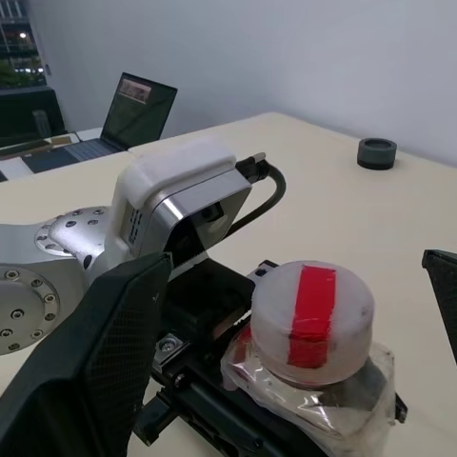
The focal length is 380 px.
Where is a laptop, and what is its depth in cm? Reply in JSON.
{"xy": [142, 104], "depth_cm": 106.8}
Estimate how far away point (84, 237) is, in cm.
20.9
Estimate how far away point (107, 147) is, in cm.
113.5
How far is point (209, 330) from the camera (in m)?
0.158
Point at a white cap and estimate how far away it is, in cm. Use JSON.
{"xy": [313, 307], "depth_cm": 11.9}
